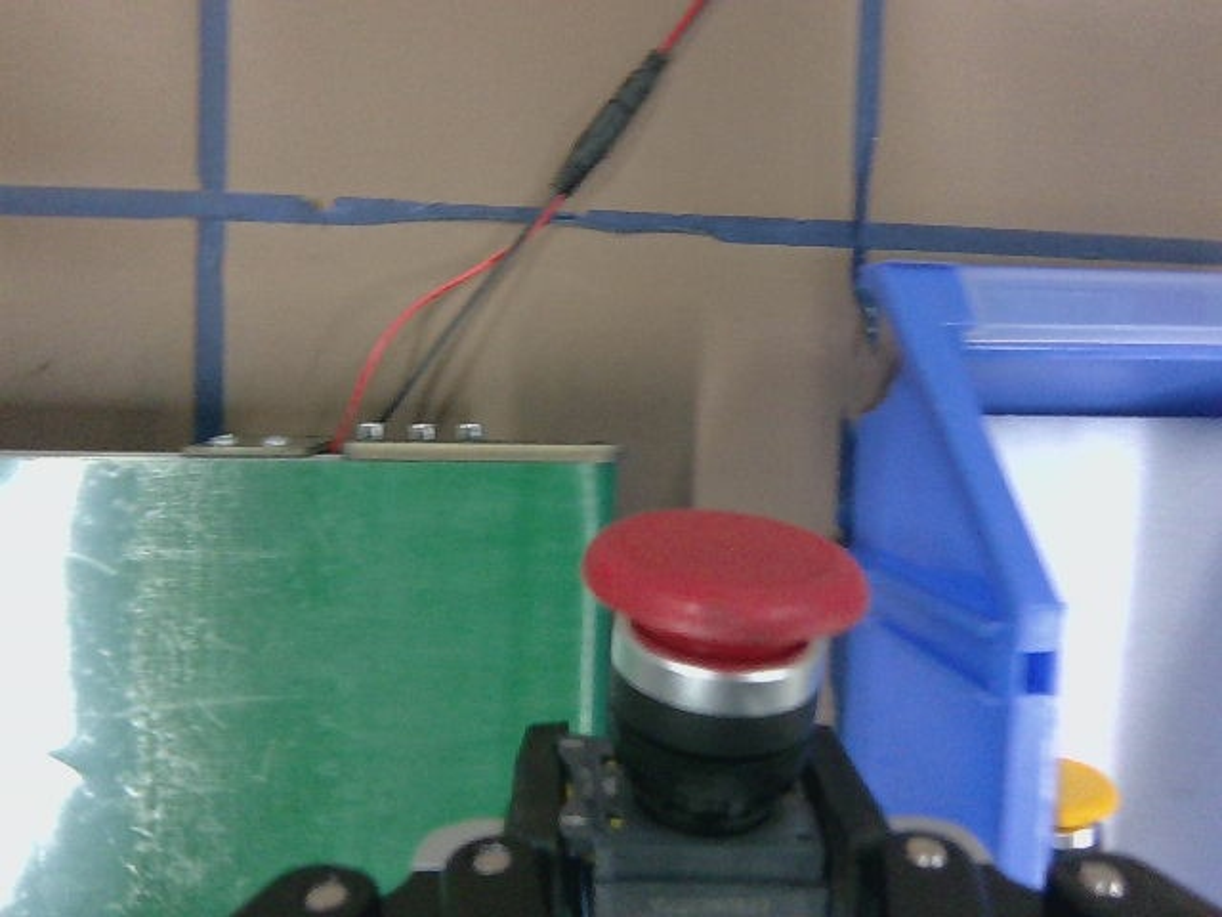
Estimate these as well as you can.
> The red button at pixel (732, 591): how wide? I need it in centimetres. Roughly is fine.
4 centimetres, roughly.
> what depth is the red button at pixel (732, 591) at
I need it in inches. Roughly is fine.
5 inches from the camera.
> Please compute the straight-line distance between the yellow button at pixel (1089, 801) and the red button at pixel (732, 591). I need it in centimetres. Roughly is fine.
Around 26 centimetres, point to point.
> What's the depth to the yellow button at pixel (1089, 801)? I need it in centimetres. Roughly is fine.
31 centimetres or so.
